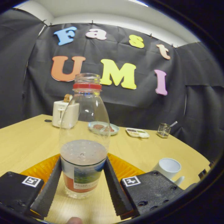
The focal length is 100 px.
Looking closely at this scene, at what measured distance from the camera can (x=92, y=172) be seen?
0.329 ft

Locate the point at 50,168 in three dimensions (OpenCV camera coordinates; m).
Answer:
(-0.065, 0.077, 0.081)

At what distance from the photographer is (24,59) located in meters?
0.538

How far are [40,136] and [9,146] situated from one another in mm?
172

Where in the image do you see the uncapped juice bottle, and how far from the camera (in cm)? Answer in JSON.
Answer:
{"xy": [84, 140], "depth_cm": 9.4}

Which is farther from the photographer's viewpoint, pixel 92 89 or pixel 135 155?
pixel 135 155

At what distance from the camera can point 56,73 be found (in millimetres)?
735

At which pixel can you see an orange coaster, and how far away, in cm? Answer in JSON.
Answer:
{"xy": [126, 168], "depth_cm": 10.1}

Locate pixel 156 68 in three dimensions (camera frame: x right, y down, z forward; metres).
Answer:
(0.527, -0.520, 0.914)

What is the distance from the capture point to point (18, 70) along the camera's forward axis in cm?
51.5

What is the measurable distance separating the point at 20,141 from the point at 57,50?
992 millimetres

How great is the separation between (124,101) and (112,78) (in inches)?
9.99

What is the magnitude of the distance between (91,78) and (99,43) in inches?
40.83

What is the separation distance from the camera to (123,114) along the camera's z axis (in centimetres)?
89.6

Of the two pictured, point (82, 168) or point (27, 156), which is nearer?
point (82, 168)

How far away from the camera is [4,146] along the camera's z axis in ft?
0.587

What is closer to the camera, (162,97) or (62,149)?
(62,149)

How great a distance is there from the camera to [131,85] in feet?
2.918

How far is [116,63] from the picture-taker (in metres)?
0.847
